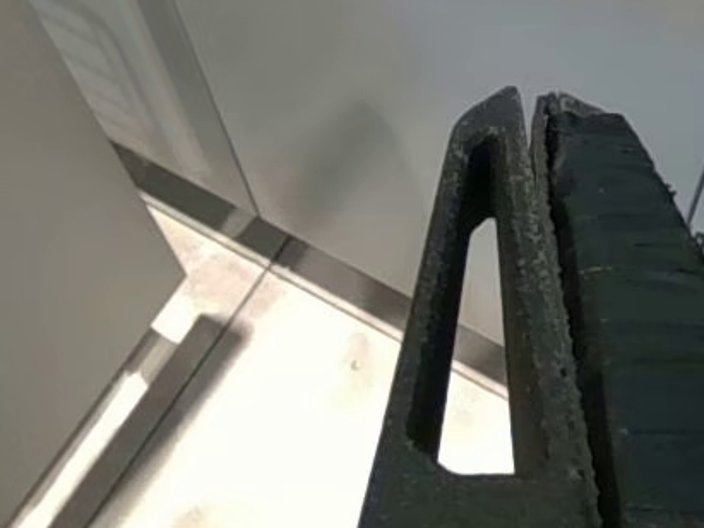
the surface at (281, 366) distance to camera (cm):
89.2
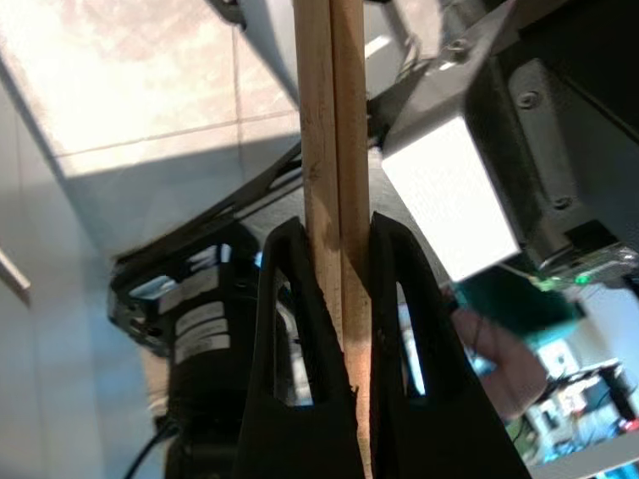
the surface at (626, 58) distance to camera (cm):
26.5
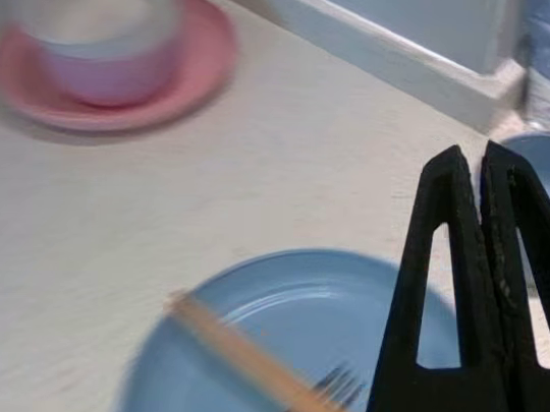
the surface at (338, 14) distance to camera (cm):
58.6
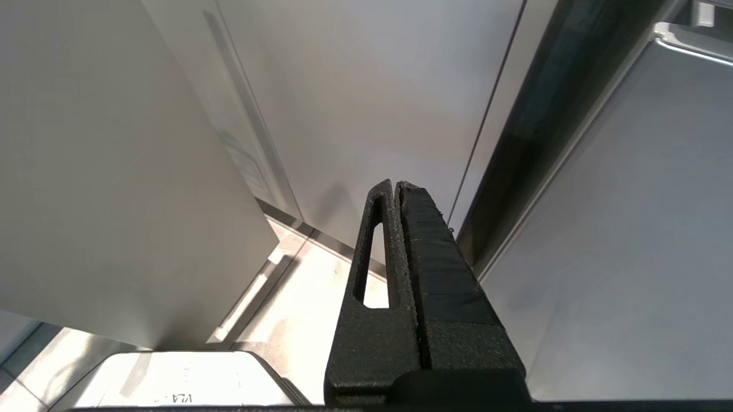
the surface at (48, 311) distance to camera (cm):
41.3
